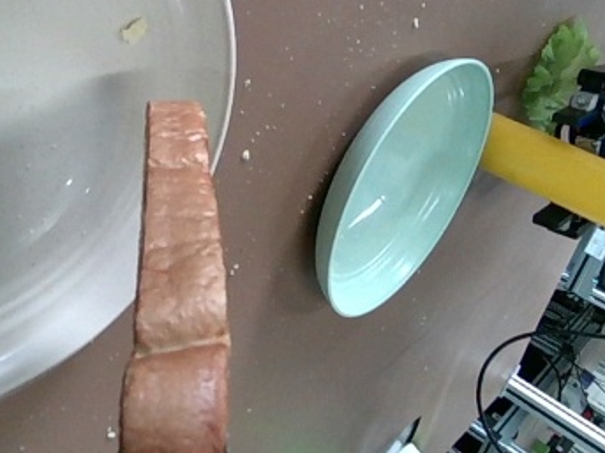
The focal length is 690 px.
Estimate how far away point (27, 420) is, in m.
0.322
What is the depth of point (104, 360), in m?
0.346
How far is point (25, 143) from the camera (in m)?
0.245
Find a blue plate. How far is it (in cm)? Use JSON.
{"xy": [410, 166], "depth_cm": 51.8}
